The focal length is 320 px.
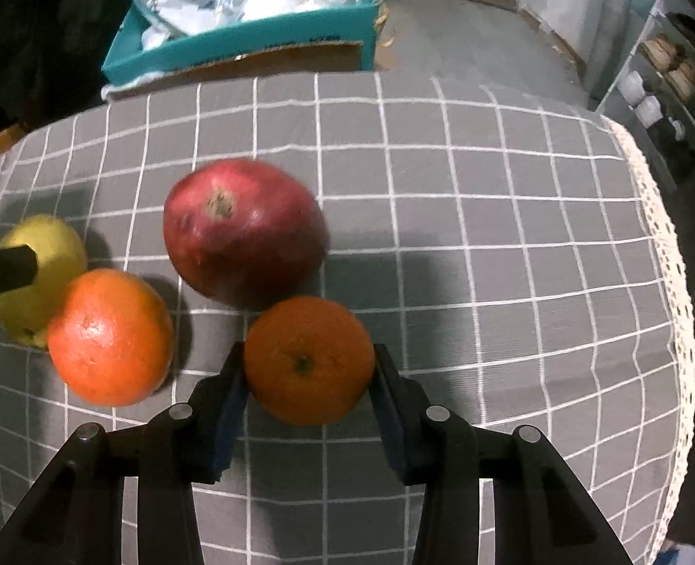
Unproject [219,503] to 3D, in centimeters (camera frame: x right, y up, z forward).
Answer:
(-6.0, -11.2, 12.4)

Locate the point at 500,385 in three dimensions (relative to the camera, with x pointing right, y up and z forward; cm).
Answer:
(8.2, -5.4, 14.9)

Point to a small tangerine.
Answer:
[310,360]

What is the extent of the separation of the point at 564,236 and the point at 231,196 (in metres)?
0.19

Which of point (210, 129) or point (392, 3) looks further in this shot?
point (392, 3)

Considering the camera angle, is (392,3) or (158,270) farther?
(392,3)

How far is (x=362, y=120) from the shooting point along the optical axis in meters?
0.18

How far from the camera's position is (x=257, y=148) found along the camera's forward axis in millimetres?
176

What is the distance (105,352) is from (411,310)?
145mm

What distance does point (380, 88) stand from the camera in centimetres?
17.8

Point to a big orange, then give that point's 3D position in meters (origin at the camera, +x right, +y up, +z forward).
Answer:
(109, 336), at (-0.094, -0.023, 0.101)

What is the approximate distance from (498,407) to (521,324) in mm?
47

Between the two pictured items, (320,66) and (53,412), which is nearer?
(53,412)

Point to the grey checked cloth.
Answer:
[479, 248]

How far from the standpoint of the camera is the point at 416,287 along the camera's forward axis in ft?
0.54

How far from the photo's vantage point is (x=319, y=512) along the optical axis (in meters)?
0.13

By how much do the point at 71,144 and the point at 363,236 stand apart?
0.797ft

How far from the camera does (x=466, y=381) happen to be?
0.496 feet

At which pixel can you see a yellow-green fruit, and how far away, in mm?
(52, 243), 111 mm

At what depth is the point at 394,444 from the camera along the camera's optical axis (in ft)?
0.24

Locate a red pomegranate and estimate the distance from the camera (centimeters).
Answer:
(245, 232), 11.1 centimeters

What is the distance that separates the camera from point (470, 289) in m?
0.17
